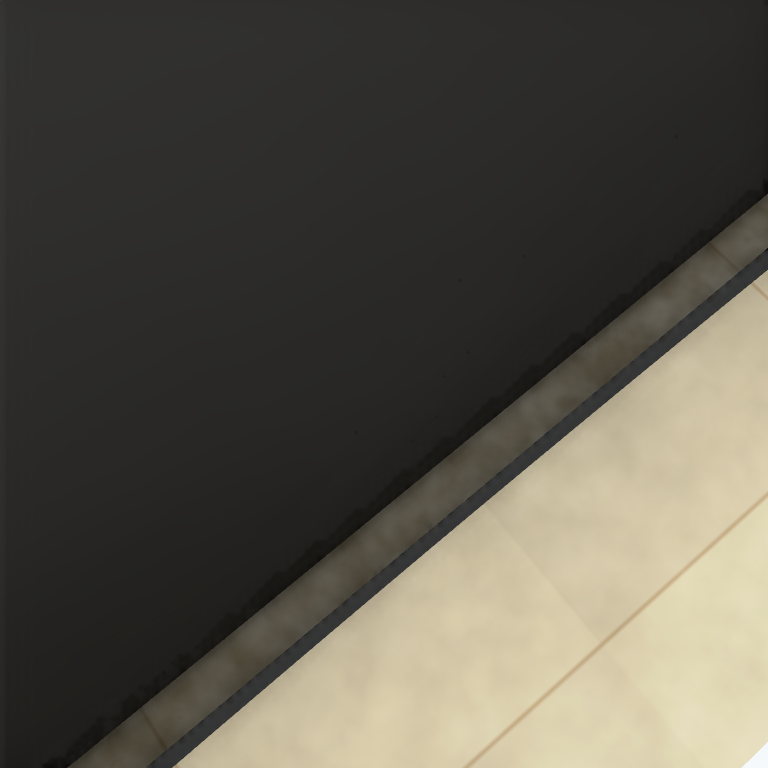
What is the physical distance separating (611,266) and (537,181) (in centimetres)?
27.4

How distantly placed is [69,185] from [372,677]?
793mm

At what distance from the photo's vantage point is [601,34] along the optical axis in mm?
138

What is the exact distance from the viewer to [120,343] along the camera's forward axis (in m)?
0.109

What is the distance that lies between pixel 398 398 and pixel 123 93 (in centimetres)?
24.5

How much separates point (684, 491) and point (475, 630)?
12.97 inches

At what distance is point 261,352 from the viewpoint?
0.501 feet

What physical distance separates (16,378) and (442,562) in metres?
0.748

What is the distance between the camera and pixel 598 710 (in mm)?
743

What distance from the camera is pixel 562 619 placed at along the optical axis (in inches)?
30.35

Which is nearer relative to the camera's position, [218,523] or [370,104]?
[370,104]

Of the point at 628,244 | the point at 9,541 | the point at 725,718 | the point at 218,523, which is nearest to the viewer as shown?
the point at 9,541

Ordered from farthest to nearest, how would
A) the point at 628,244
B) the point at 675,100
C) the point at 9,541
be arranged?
the point at 628,244
the point at 675,100
the point at 9,541

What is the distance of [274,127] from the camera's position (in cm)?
9.1

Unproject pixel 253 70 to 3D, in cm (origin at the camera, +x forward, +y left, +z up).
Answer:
(8.0, 1.7, 4.1)

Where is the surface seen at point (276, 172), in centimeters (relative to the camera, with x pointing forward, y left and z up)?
(10.0, 1.8, 3.5)

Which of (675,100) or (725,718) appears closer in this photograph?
(675,100)

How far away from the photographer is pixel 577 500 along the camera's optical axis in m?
0.807

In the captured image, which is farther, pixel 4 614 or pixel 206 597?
pixel 206 597

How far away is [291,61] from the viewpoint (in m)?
0.083

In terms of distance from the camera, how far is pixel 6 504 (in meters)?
0.128

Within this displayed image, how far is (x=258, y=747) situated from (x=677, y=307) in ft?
2.646

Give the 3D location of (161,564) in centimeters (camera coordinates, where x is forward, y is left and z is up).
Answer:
(25.7, 9.4, -7.6)
